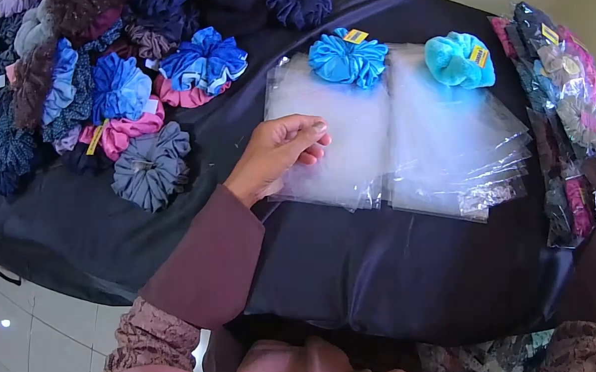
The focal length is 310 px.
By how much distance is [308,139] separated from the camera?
0.353 metres

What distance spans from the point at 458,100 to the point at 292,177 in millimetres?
315

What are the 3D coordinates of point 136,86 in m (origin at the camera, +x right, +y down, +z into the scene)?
(-0.244, -0.148, 0.400)

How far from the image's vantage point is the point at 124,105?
382mm

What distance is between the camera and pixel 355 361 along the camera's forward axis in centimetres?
43.5

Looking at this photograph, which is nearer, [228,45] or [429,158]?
[429,158]

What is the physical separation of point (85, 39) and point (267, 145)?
346mm

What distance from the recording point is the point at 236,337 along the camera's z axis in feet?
1.513

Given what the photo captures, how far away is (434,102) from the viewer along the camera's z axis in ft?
1.480

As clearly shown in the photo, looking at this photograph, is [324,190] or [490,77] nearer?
[324,190]

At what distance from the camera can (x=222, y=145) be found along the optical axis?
1.455ft

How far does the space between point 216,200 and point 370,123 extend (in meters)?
0.253

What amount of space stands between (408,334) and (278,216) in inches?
9.38

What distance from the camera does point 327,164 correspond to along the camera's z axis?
41.6 centimetres

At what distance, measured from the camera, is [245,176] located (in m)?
0.332

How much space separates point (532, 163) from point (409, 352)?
38.8 centimetres

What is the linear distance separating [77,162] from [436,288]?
557 millimetres

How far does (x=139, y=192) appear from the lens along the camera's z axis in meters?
0.384

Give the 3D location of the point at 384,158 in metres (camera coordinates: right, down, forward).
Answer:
(0.120, -0.038, 0.413)

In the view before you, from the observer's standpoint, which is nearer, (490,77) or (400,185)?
(400,185)

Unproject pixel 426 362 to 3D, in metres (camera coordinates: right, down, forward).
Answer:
(0.383, 0.531, 0.748)
